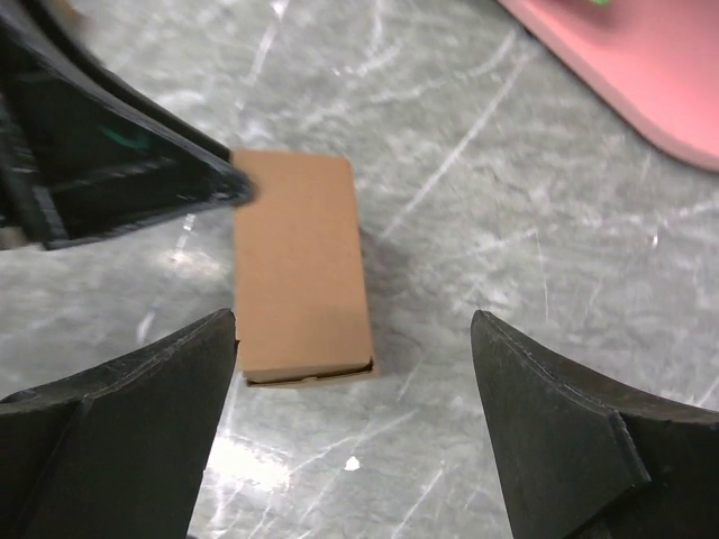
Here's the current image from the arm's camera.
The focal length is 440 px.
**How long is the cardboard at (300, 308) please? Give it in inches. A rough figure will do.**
5 in.

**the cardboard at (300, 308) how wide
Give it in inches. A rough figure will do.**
2 in.

